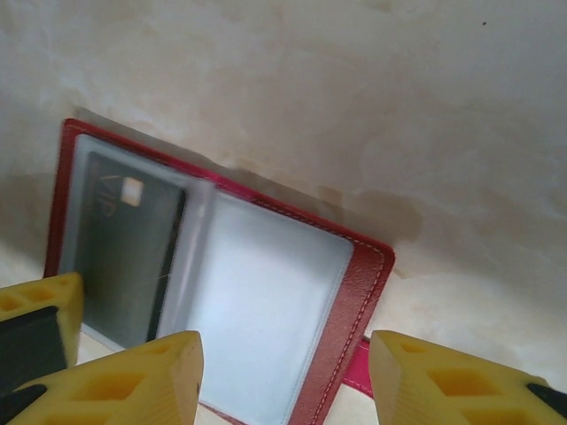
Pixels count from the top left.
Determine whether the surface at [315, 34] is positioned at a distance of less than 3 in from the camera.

No

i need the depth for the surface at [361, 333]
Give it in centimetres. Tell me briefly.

The estimated depth of the surface at [361, 333] from the camera is 13.7 cm.

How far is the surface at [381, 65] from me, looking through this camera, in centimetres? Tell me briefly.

The range from the camera to the surface at [381, 65] is 12.2 cm.

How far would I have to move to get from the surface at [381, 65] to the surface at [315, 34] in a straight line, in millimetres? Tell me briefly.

distance from the surface at [381, 65] to the surface at [315, 34] is roughly 27 mm

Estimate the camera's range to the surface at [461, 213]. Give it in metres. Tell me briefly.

The surface at [461, 213] lies at roughly 0.121 m from the camera.

